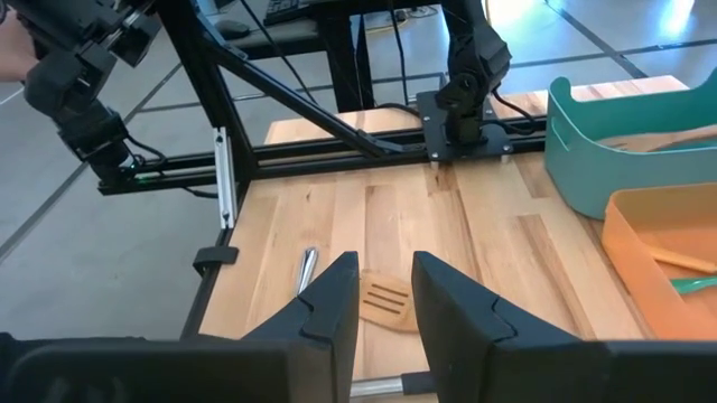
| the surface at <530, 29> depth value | 2.97 metres |
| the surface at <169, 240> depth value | 1.75 metres |
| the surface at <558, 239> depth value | 0.44 metres |
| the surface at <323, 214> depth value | 0.54 metres |
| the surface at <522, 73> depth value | 2.50 metres |
